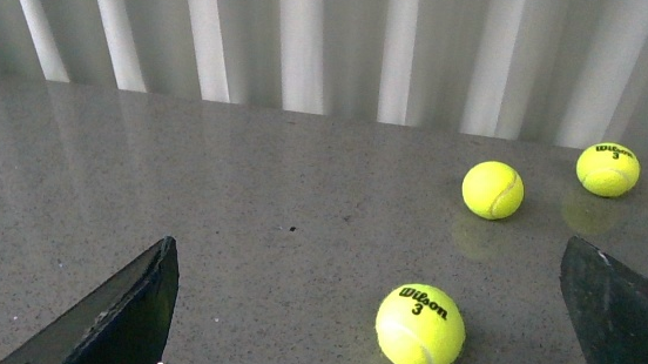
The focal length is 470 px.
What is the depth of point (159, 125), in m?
0.72
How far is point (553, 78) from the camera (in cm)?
66.2
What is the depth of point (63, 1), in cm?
76.2
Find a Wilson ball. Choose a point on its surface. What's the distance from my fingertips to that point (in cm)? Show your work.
Where the fingertips would meet: pixel (363, 257), depth ≈ 10.2 cm
Wilson ball: pixel (420, 328), depth ≈ 35.1 cm
Forward = object depth - fingertip depth = 35.1 - 10.2 = 24.9 cm
Right of the fingertips ≈ 6.5 cm
Down from the fingertips ≈ 10.6 cm
Total distance = √(forward² + right² + down²) = √(24.9² + 6.5² + 10.6²) = 27.8 cm
